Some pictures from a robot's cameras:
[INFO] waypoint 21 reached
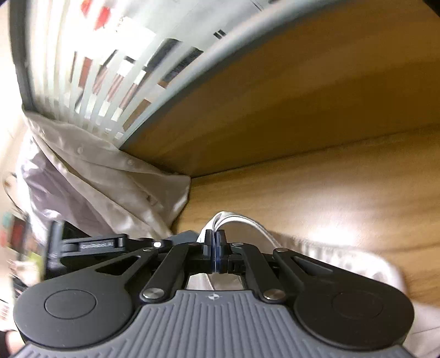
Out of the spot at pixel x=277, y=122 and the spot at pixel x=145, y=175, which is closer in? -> the spot at pixel x=277, y=122
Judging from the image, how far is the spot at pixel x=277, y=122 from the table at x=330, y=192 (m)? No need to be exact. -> 0.08 m
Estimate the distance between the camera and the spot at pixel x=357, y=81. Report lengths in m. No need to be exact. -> 0.10 m
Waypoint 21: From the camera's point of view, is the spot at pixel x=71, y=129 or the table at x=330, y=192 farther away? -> the spot at pixel x=71, y=129
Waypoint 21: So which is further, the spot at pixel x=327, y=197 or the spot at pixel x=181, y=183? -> the spot at pixel x=181, y=183
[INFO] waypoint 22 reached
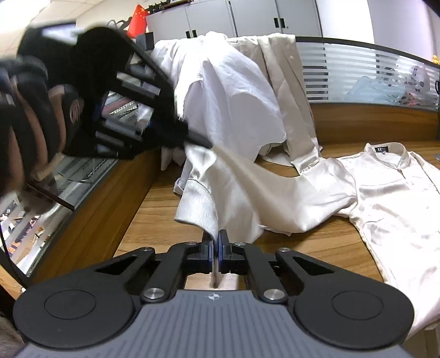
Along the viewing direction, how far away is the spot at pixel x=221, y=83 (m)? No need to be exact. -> 0.34 m
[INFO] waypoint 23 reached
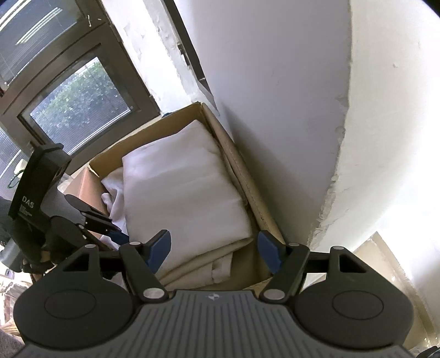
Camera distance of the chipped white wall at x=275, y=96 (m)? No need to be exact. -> 0.16 m
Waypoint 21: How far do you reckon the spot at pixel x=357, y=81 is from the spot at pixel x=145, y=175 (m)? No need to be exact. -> 0.30 m
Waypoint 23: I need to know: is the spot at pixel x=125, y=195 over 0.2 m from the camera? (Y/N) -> Y
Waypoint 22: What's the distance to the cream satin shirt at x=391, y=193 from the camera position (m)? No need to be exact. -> 0.33 m
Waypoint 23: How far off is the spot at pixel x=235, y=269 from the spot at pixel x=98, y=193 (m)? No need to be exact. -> 0.30 m
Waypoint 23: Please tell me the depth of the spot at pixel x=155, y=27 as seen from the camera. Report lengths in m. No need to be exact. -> 0.52 m
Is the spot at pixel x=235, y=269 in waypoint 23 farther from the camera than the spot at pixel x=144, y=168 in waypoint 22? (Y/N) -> N
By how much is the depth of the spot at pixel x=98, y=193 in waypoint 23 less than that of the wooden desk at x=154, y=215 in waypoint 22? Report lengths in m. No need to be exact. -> 0.09 m
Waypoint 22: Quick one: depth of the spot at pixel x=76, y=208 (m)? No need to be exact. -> 0.29 m
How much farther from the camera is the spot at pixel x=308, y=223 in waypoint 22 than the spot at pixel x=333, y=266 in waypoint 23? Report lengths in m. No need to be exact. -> 0.26 m
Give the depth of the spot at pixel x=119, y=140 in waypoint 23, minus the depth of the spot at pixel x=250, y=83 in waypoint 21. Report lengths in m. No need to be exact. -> 0.77 m
